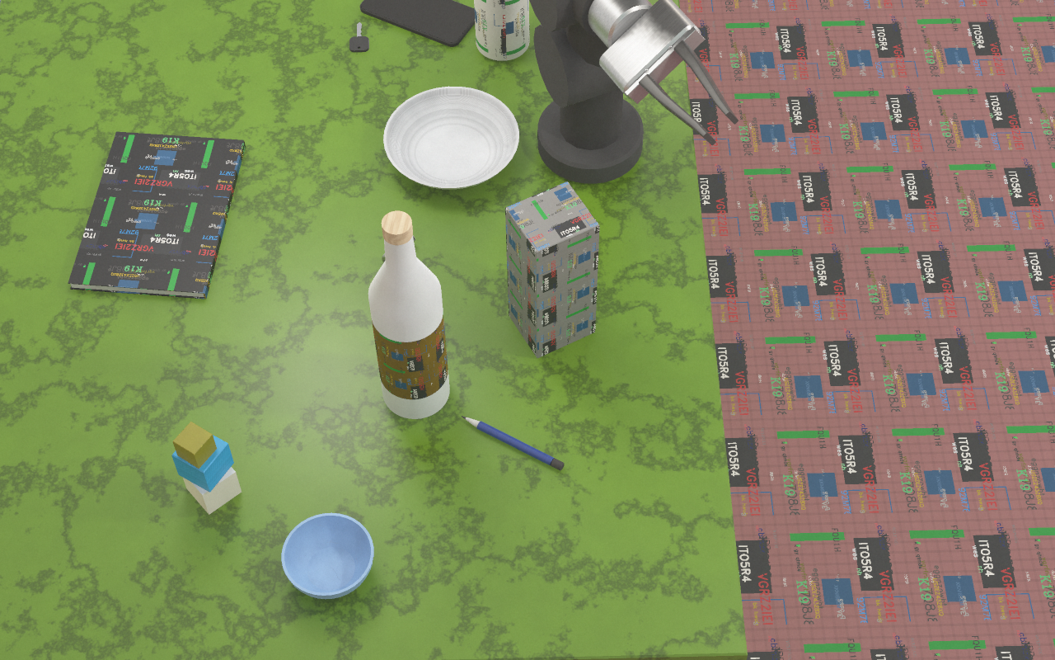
How much distance lies between the bowl at pixel (327, 555) and the cube at pixel (194, 445), point to point? Answer in metres. Just the number.
=> 0.18
Looking at this photo, is the phone at pixel (425, 17) or the cube at pixel (194, 445) farther from where the picture was taken?
=> phone
Is the bowl at pixel (327, 555) more remote from the camera than pixel (575, 168)?
=> No.
What is the distance between the camera and pixel (13, 191)? Answer in metres. Just the number.
=> 2.05
Which one's nearer, pixel (171, 149) or pixel (402, 367)?
=> pixel (402, 367)
Straight-line distance, the phone at pixel (425, 17) to pixel (402, 367)? Answer in metres. Just the number.
=> 0.63
In this picture, how far from the camera is pixel (488, 41)? Answer in metres. Just the number.
=> 2.14
